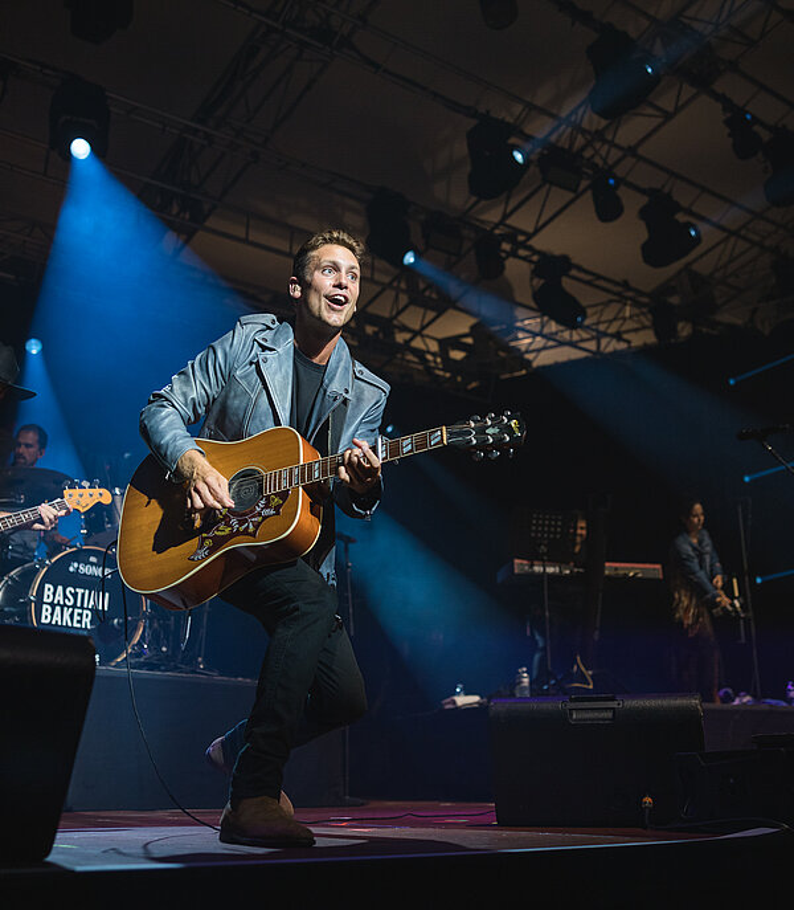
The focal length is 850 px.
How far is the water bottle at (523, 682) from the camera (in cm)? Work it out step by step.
Edges: (522, 667), (522, 698)
Real span ≈ 29.8 cm
Span in pixels = 698 - 667 = 31 px
Distance from the camera = focal length × real span / span in pixels = 850 × 29.8 / 31 = 817.1 cm
